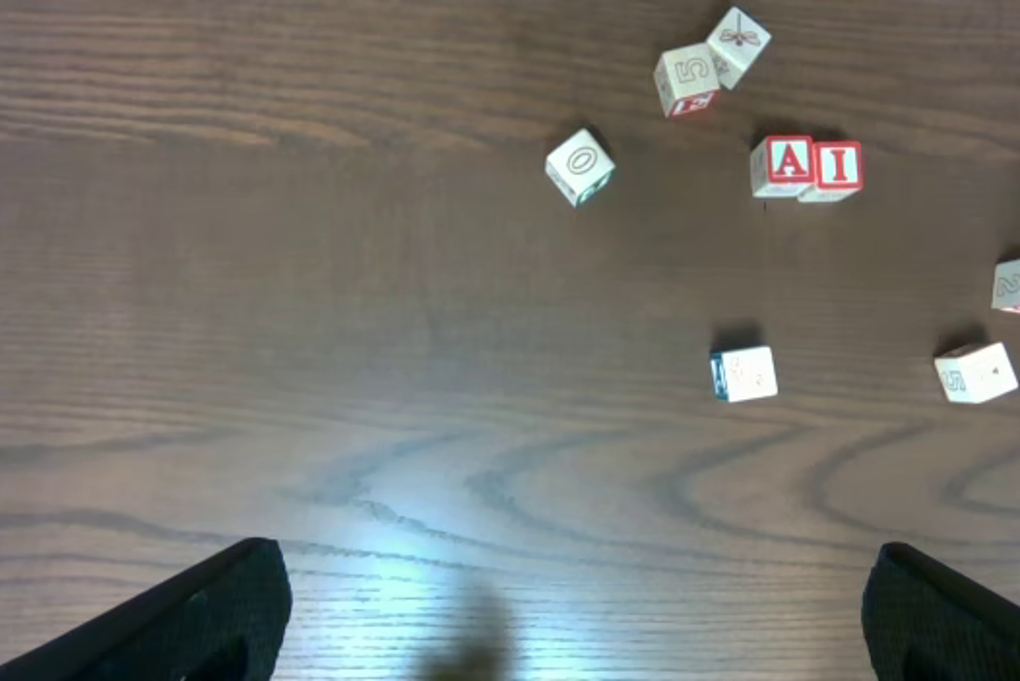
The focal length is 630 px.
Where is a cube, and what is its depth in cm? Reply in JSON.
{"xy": [689, 86], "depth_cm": 38.2}
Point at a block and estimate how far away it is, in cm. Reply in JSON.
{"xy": [974, 369], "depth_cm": 38.9}
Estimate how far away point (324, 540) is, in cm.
39.2
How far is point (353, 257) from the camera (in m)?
0.40
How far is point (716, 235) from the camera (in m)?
0.41
